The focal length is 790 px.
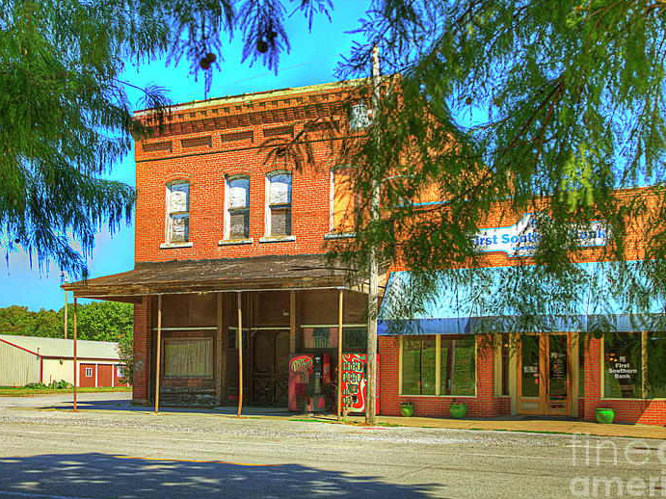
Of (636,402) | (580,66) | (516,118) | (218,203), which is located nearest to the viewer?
(580,66)

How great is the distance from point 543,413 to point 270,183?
34.7 feet

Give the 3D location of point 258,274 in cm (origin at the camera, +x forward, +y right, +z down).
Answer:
(2157, -204, 67)

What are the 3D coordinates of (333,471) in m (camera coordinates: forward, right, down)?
(11.21, 0.01, 3.15)

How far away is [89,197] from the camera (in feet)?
22.5

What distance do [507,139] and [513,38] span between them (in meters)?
0.64

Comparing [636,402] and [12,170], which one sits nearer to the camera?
[12,170]

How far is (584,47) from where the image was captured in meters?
3.88

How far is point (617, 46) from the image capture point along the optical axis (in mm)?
3991

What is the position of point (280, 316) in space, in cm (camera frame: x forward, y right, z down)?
(2508, -166, 213)

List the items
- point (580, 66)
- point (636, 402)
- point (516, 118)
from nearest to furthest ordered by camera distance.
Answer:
point (580, 66), point (516, 118), point (636, 402)

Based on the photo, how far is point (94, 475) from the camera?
1072cm

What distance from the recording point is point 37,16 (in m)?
5.87

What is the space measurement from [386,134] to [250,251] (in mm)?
20115

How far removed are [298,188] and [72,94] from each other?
18.4 meters

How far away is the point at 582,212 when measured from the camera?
195 inches

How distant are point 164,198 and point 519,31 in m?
22.1

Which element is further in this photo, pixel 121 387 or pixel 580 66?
pixel 121 387

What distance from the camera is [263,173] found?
2457 cm

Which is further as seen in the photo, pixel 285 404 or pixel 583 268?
pixel 285 404

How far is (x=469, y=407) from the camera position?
2188cm

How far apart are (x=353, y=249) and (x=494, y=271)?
1117mm

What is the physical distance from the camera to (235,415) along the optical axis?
22060mm
